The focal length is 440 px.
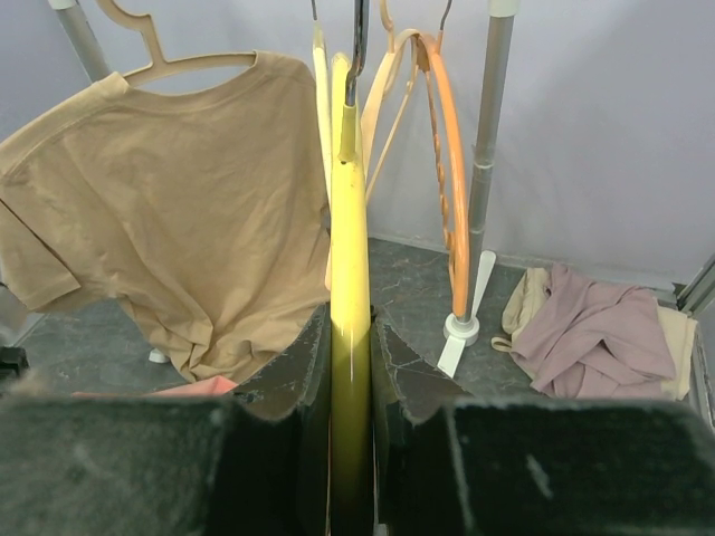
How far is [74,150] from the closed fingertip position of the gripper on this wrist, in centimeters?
47.7

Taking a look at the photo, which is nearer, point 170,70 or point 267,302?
point 170,70

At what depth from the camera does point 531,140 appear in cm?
66.9

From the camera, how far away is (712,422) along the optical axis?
0.64 metres

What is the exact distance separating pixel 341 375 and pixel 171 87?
58.8cm

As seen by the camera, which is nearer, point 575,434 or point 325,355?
point 575,434

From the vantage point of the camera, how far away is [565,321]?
67.0 cm

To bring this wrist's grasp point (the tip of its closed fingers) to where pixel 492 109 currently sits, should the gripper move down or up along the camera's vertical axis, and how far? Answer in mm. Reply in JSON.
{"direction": "up", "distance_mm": 172}

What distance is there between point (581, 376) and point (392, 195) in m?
0.44

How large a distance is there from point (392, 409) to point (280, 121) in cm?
63.0

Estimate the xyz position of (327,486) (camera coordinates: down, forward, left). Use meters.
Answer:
(0.050, 0.100, 0.007)

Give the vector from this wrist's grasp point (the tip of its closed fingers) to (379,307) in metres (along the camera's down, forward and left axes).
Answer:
(0.053, 0.649, -0.042)

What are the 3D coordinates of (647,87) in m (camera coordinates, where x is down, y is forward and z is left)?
(-0.240, 0.568, -0.382)

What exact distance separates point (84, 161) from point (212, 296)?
0.935 ft

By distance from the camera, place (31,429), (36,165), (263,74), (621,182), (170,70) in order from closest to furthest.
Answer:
(31,429) < (36,165) < (170,70) < (263,74) < (621,182)

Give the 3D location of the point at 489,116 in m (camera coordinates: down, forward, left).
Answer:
(-0.151, 0.429, -0.131)

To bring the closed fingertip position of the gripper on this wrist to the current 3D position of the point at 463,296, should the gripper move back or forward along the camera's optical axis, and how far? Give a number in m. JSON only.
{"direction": "forward", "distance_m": 0.210}

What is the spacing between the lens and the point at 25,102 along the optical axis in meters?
0.79

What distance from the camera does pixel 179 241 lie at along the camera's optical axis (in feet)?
2.07

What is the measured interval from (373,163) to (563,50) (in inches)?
13.49

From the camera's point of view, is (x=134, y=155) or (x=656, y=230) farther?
(x=656, y=230)

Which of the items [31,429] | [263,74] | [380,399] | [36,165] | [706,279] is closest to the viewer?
[31,429]

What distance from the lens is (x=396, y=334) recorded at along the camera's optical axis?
11.5 centimetres

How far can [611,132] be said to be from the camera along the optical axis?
62.3 cm

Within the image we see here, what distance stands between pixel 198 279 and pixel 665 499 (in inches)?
27.83

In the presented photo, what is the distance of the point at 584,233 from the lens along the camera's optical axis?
0.76 meters

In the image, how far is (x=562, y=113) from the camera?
0.62m
